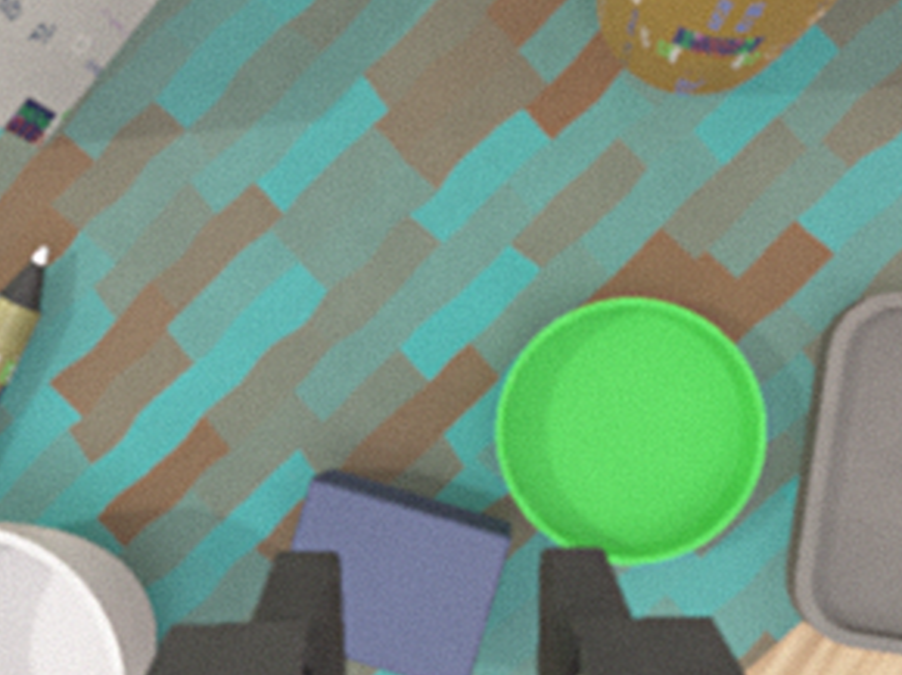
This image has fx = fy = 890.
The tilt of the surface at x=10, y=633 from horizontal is 0 deg.
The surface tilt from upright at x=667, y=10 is 1 deg.
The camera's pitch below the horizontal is 85 deg.
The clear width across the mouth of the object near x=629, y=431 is 9.3 centimeters.
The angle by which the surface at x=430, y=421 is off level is 0 deg.
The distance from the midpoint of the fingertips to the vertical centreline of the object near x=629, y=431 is 5.8 centimeters.
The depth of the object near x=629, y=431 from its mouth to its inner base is 1.9 centimeters.
